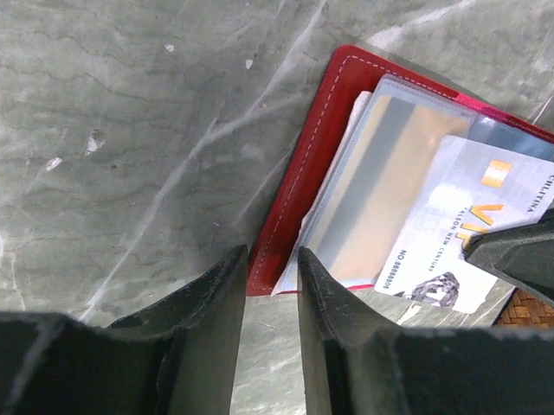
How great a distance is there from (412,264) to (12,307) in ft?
0.530

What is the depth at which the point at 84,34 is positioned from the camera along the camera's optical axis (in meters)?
0.092

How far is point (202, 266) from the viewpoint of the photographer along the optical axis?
14.8 cm

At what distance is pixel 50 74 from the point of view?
0.093 meters

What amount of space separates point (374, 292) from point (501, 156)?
9.9 cm

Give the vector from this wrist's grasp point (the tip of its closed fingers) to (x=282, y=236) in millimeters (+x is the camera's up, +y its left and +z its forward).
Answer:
(7, -5, 2)

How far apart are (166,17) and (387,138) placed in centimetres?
8.5

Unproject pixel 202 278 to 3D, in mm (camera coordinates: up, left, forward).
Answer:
(-20, 21, 105)

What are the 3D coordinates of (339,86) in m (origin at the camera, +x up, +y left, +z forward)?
(0.041, -0.021, 0.125)

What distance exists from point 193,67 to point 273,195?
2.18 inches

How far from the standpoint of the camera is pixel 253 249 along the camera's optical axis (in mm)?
153

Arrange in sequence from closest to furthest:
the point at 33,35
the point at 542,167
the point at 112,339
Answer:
the point at 112,339 → the point at 33,35 → the point at 542,167

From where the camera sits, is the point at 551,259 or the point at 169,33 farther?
the point at 551,259

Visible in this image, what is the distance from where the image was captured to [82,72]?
96 millimetres

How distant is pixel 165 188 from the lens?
0.402ft

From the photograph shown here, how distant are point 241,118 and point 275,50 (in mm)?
23

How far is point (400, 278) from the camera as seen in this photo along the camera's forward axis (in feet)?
0.595

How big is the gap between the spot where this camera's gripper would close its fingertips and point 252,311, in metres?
0.041

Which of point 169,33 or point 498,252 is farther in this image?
point 498,252

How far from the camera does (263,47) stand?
110 millimetres

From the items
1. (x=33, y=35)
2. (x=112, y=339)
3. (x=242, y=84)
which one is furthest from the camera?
(x=242, y=84)

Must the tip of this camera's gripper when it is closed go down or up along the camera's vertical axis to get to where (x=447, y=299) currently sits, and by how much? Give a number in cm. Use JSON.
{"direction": "down", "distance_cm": 3.0}

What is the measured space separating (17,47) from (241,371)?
0.173m

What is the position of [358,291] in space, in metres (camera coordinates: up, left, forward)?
(-0.046, -0.044, 0.201)

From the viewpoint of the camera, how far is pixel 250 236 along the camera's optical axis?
0.490 feet

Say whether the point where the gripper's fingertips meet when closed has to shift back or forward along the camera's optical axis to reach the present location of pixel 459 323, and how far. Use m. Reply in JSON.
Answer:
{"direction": "forward", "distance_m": 0.138}

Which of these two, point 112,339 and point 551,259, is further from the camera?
point 551,259
